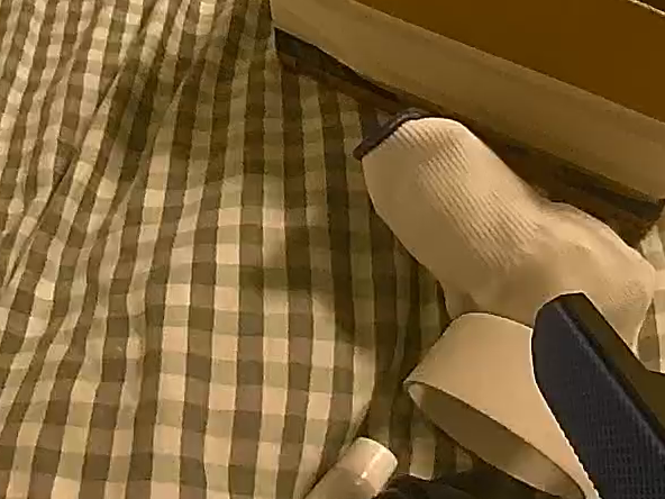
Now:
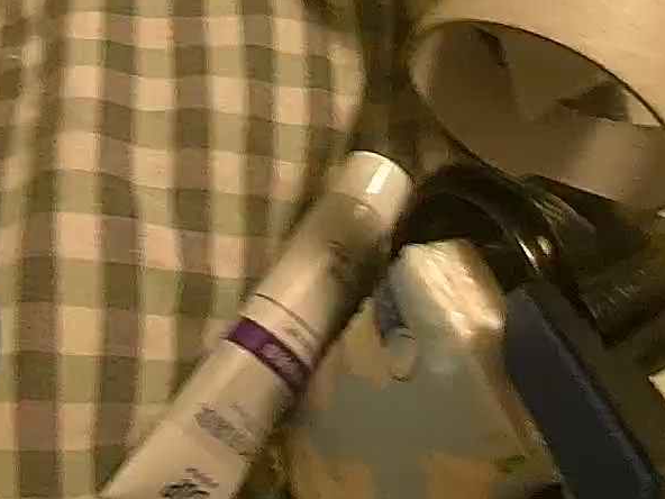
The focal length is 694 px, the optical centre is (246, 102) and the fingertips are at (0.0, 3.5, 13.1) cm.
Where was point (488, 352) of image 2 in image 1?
out of view
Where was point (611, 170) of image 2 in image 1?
[540, 475]
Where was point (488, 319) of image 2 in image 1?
out of view
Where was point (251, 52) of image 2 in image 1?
[293, 368]
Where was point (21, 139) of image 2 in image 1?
[125, 419]
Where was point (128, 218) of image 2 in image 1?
[199, 487]
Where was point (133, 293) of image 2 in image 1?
out of view
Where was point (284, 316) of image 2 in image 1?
out of view
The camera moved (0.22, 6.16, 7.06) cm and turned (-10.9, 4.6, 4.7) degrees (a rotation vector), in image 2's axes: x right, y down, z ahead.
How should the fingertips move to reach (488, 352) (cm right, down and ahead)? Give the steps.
Same point in image 1: out of view, so can't triangulate
Depth ≈ 10.7 cm
Right of the camera ≈ 4.1 cm
Down from the camera ≈ 4.2 cm
From the fingertips = (right, down, depth) − fingertips = (4.1, 4.2, 10.7) − (0.0, 3.5, 13.1) = (4.1, 0.7, -2.4) cm
Would closing now pinch that exact spot? maybe
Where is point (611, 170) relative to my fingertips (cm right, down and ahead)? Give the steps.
Same point in image 1: (540, 475)
Lens distortion: too large to triangulate
Depth ≈ 17.5 cm
Right of the camera ≈ 10.3 cm
Down from the camera ≈ 1.9 cm
From the fingertips = (right, down, depth) − fingertips = (10.3, 1.9, 17.5) − (0.0, 3.5, 13.1) = (10.3, -1.6, 4.4) cm
Would closing now pinch that exact spot? no
